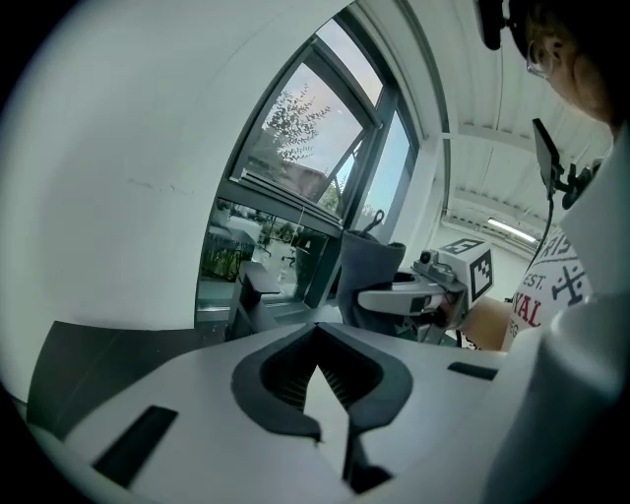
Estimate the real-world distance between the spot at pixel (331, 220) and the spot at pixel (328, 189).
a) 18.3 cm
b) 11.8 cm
a
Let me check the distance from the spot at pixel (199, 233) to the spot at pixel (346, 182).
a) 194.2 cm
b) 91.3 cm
b
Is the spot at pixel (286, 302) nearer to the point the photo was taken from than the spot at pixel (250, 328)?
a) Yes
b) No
b
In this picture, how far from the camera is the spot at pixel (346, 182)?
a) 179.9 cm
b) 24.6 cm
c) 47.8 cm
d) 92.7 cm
d
